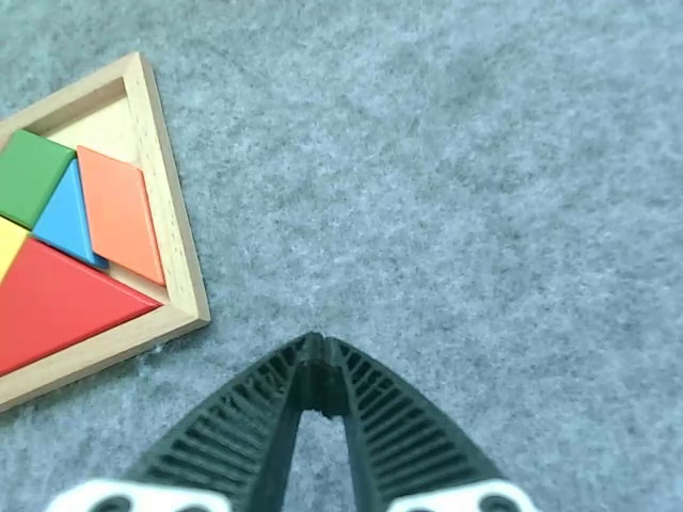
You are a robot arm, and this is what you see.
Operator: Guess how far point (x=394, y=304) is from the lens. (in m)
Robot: 0.152 m
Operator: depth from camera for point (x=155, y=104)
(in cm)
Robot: 19.4 cm
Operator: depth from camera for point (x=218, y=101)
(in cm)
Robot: 19.2 cm
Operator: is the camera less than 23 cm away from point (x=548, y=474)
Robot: yes
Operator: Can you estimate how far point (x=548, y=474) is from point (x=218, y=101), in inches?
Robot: 6.8 in
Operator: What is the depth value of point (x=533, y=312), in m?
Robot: 0.141 m
